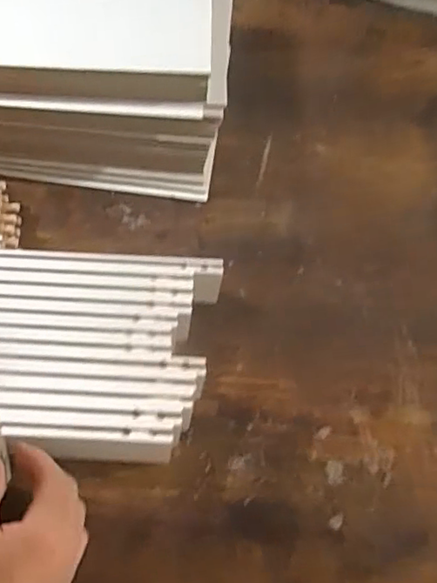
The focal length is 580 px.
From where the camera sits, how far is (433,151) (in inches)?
29.55

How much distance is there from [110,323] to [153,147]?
240 mm

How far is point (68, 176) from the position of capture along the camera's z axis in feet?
2.18

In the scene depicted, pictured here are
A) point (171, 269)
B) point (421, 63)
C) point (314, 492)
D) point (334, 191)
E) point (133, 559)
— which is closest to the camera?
point (133, 559)

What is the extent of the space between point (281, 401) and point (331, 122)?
0.39 meters

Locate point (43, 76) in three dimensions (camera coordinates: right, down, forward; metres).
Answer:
(-0.185, -0.225, 0.592)

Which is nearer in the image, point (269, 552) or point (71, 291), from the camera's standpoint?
point (269, 552)

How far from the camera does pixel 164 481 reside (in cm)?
48.5

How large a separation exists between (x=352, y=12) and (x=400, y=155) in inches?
11.65

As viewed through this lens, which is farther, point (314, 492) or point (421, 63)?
point (421, 63)

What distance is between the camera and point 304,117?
76.0cm

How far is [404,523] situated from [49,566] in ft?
0.94

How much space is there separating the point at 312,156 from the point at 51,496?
1.660 ft

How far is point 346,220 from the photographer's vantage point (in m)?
0.67

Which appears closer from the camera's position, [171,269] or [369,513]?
[369,513]

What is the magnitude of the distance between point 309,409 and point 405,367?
4.09 inches

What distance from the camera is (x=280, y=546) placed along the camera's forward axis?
467 millimetres

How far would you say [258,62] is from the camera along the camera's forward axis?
83.1 centimetres

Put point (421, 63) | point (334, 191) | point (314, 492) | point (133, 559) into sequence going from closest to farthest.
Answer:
point (133, 559) → point (314, 492) → point (334, 191) → point (421, 63)

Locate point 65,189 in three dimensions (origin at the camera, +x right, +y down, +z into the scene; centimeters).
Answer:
(-18.1, -11.9, 66.1)

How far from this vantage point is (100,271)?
1.763 ft

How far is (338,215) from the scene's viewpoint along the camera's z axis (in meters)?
0.68

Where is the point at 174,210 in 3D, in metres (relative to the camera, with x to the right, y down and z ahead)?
(-0.053, -0.092, 0.657)
